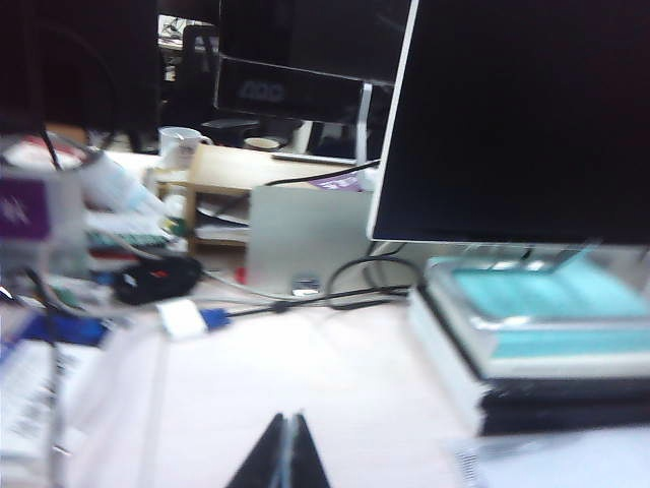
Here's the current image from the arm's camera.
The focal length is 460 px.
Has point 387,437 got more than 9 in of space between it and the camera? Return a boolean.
True
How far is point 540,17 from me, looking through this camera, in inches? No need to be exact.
16
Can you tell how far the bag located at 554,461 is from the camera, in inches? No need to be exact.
18
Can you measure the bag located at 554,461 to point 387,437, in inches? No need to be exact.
7
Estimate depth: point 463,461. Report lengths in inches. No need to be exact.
18
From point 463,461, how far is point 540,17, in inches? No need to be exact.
16
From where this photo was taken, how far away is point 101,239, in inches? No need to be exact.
23
